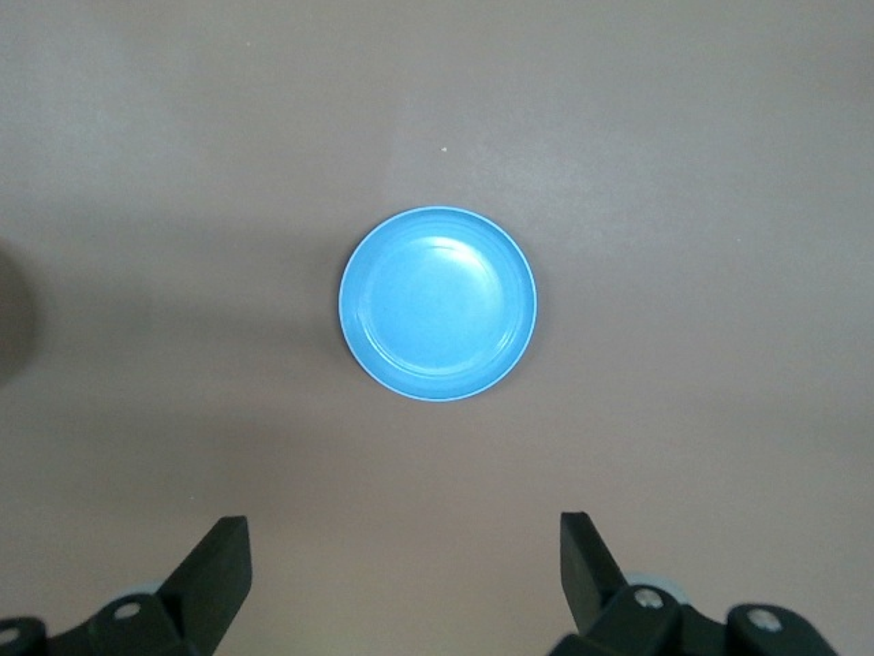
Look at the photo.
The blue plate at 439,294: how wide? Approx. 20 centimetres
